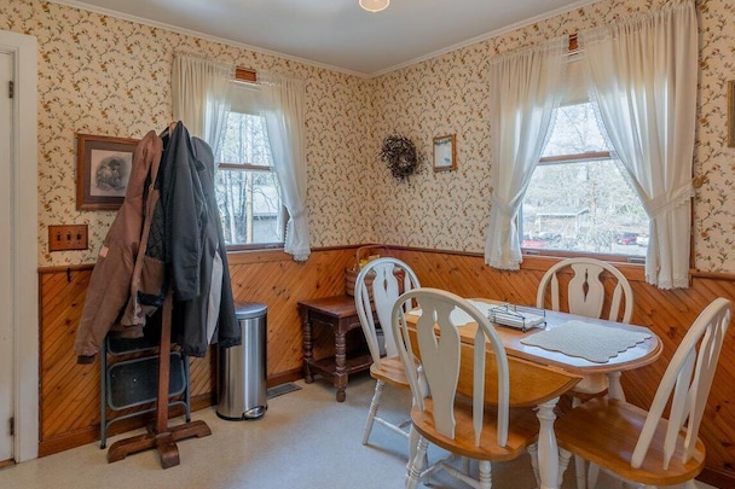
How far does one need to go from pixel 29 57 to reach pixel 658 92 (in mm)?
3287

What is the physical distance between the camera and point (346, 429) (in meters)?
2.67

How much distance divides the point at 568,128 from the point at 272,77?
208 cm

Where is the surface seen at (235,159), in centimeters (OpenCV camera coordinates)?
(-95, -61, 310)

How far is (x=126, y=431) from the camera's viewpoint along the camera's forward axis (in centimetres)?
265

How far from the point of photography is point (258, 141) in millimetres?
3218

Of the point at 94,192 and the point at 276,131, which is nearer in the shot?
the point at 94,192

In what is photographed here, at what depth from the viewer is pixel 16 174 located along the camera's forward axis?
227 cm

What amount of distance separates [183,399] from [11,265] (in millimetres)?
1270

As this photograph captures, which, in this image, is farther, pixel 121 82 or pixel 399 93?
pixel 399 93

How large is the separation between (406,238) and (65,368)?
250 centimetres

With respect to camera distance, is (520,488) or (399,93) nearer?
(520,488)

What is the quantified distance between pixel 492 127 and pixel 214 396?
2660 millimetres

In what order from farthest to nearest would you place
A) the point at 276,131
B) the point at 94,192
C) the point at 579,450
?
the point at 276,131
the point at 94,192
the point at 579,450

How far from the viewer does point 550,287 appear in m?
2.63

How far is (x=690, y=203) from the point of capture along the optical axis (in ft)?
7.10

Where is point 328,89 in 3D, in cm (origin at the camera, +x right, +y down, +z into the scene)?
(-33, -128, 358)

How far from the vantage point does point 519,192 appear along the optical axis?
2747mm

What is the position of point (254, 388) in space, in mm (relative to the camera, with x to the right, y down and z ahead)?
(-736, 936, 2811)

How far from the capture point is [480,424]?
156cm

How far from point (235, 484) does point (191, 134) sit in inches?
81.5

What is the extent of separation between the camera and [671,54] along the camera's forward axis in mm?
2154

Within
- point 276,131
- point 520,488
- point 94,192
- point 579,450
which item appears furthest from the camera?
point 276,131
